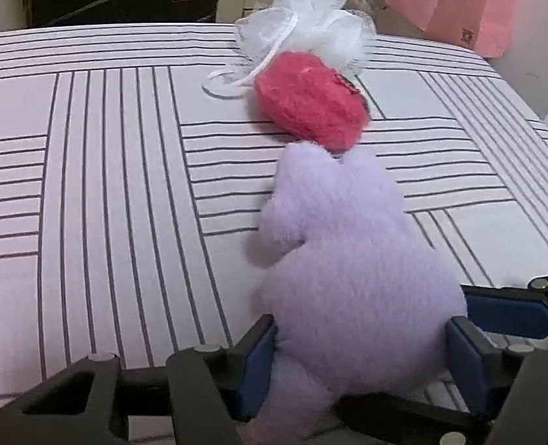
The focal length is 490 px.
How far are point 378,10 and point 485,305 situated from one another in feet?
3.533

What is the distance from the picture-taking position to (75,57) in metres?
0.282

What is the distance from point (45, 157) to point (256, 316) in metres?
0.131

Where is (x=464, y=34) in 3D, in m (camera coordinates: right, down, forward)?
(0.336, -0.343, 0.786)

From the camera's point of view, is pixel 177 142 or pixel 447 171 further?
pixel 447 171

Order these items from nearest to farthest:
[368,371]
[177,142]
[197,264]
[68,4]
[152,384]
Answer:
[152,384], [368,371], [197,264], [177,142], [68,4]

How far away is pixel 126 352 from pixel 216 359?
6.5cm

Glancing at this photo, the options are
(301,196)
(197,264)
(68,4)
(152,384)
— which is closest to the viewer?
(152,384)

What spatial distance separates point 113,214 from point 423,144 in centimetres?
18.3

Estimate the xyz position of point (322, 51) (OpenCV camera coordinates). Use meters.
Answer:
(0.026, -0.100, 0.272)

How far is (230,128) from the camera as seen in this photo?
0.847ft

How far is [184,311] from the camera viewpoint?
0.595 ft

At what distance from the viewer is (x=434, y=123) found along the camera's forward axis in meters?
0.299

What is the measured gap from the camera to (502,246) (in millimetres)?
233

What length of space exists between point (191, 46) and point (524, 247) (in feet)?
0.799

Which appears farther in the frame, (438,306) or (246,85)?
(246,85)

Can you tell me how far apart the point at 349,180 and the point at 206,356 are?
90mm

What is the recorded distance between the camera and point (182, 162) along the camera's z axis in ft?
0.771

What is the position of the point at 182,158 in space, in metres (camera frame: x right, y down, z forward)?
(-0.046, -0.031, 0.237)

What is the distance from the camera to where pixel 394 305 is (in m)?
0.144

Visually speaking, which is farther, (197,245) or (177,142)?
(177,142)

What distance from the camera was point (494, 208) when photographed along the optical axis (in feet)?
0.832

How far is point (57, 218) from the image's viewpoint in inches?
7.83
